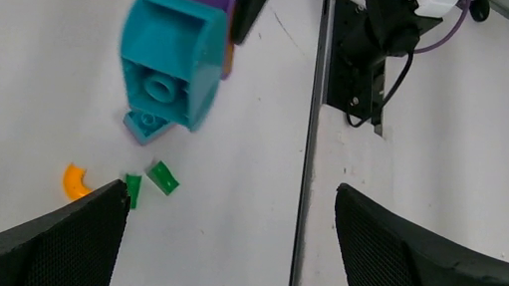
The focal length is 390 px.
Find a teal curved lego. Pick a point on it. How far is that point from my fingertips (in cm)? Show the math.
Where the fingertips would meet: at (229, 189), depth ≈ 14.9 cm
Teal curved lego: at (173, 35), depth ≈ 15.2 cm
Ahead = object depth - fingertip depth = 15.2 - 14.9 = 0.3 cm
Right of the fingertips ≈ -2.2 cm
Down from the fingertips ≈ -6.0 cm
Straight-line distance = √(ahead² + right² + down²) = √(0.3² + (-2.2)² + (-6.0)²) = 6.4 cm
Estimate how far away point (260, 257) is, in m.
0.43
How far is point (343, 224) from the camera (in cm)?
13.7
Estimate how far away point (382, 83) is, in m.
0.60
